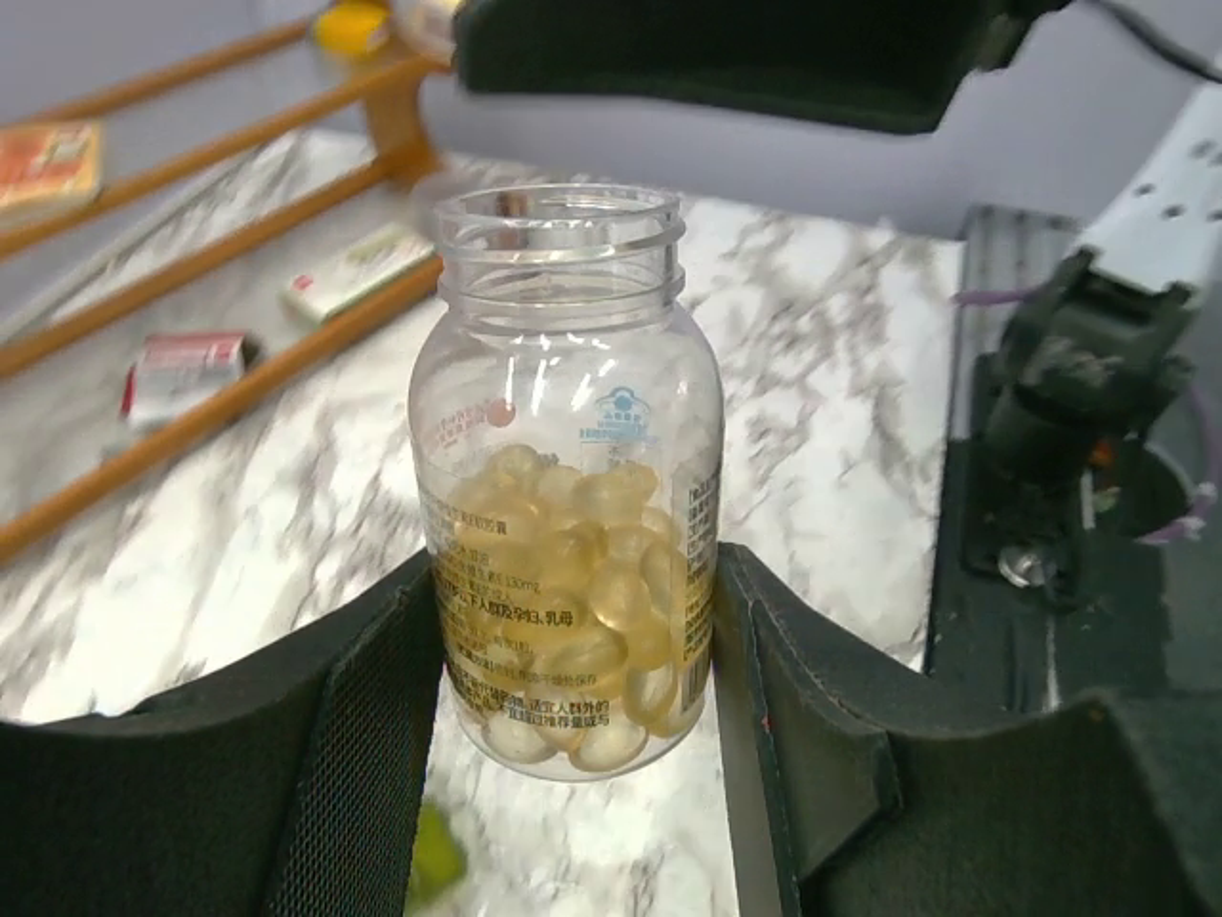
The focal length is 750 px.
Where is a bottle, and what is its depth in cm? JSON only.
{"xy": [566, 411], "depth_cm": 10.4}
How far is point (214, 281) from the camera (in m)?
0.627
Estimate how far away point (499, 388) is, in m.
0.105
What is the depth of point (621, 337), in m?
0.106
